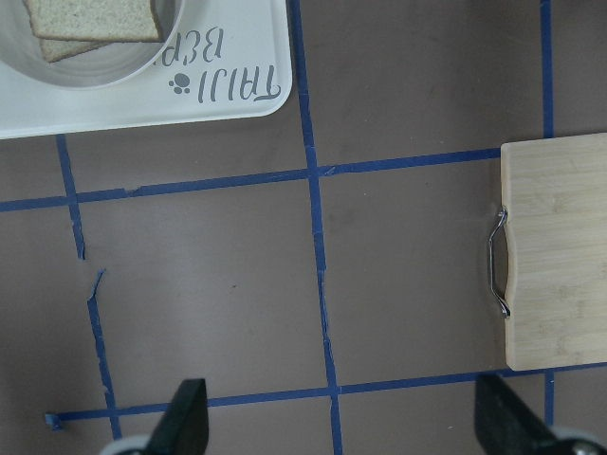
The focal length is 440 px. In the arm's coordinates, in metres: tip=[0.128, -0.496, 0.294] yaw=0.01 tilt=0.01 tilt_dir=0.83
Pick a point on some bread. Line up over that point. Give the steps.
Bread: at (125, 21)
Spot straight below the gripper: (316, 252)
Gap right in the image ~ -0.164 m
Gap up in the image ~ 0.217 m
Image right, in the arm's axes = (cos(yaw), sin(yaw)) = (cos(0.01), sin(0.01)) = (1.000, 0.010)
Image up, in the arm's axes = (-sin(yaw), cos(yaw)) = (-0.010, 1.000)
Move = gap right * image right + gap up * image up = -0.164 * (1.000, 0.010) + 0.217 * (-0.010, 1.000) = (-0.166, 0.215) m
New position = tip + move = (0.128, -0.496) + (-0.166, 0.215) = (-0.038, -0.281) m
Length of the move = sqrt((-0.166)**2 + 0.215**2) = 0.272 m
Lined up to begin with (within 0.02 m)? 0.272 >= 0.02, so no
